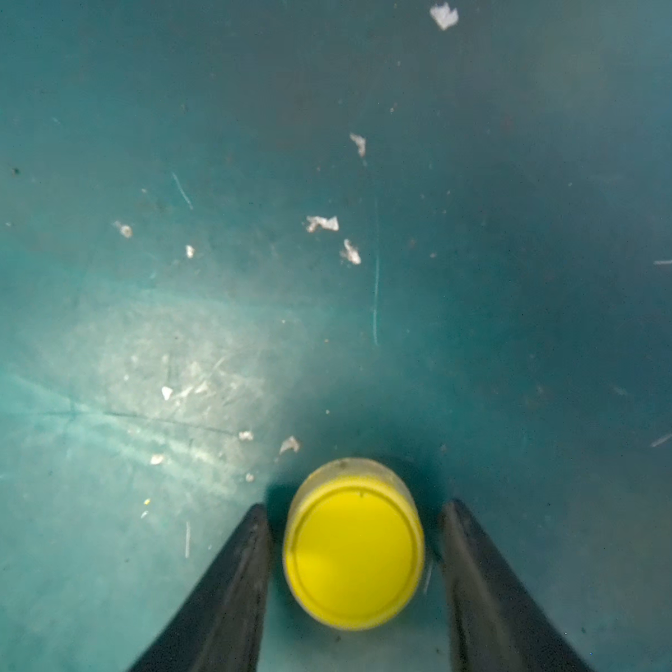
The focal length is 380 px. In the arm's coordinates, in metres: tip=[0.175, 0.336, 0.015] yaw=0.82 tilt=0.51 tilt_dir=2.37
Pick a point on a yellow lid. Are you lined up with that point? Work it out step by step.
Yellow lid: at (354, 558)
Spot straight below the gripper: (350, 530)
Offset right in the picture: about 0.001 m
Offset up in the picture: about -0.001 m
Picture right, in the arm's axes = (cos(yaw), sin(yaw)) = (cos(0.82), sin(0.82)) = (0.682, 0.731)
Picture up, in the arm's axes = (-sin(yaw), cos(yaw)) = (-0.731, 0.682)
Move = offset right * picture right + offset up * picture up = 0.001 * (0.682, 0.731) + (-0.001) * (-0.731, 0.682) = (0.001, 0.000) m
Target = tip + move = (0.175, 0.336) + (0.001, 0.000) = (0.176, 0.336) m
Distance to move = sqrt(0.001^2 + 0.000^2) = 0.001 m
Lined up (within 0.02 m)? 0.001 < 0.02, so yes
